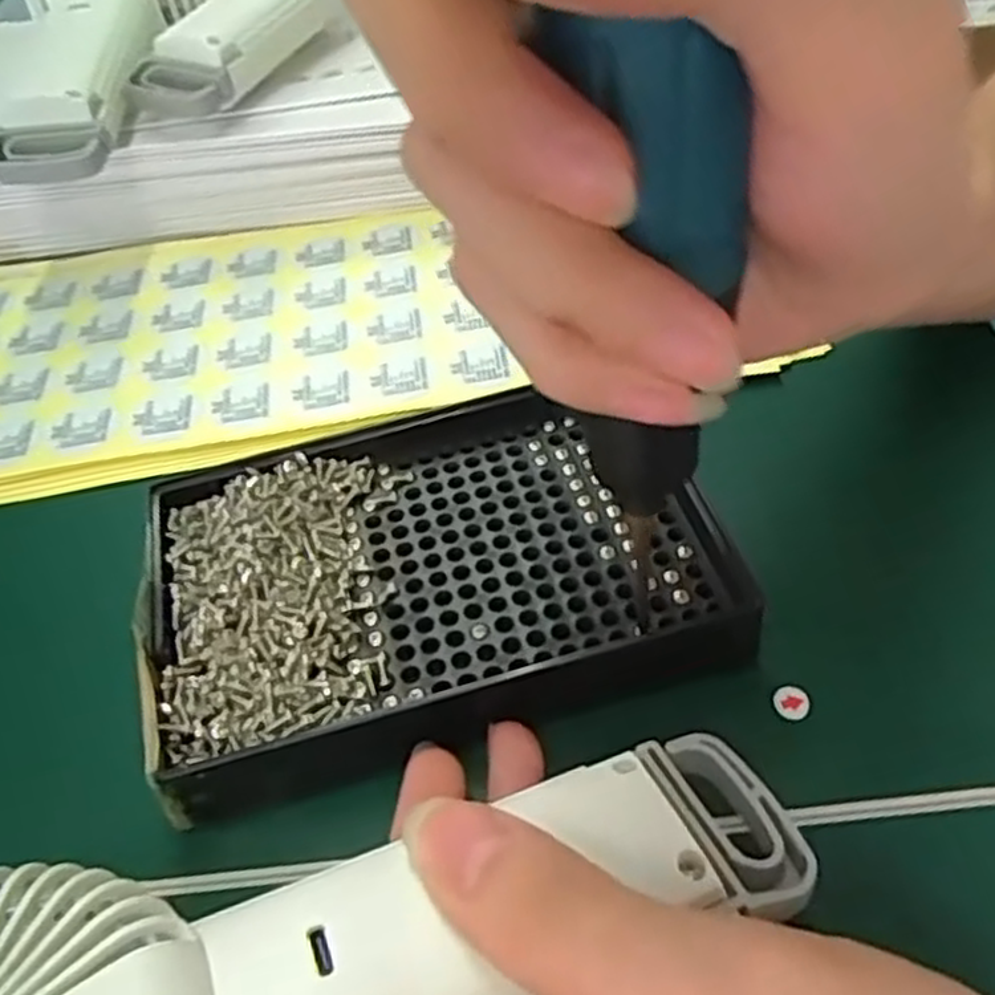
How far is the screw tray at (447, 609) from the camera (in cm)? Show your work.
Edges: (141, 728), (741, 558)
True span ≈ 16.0 cm
Span in the image = sqrt((741 - 141)^2 + (728 - 558)^2) = 624 px
Focal length ≈ 930 px
Distance from the camera = focal length * true span / span in the image = 930 * 16.0 / 624 = 23.8 cm
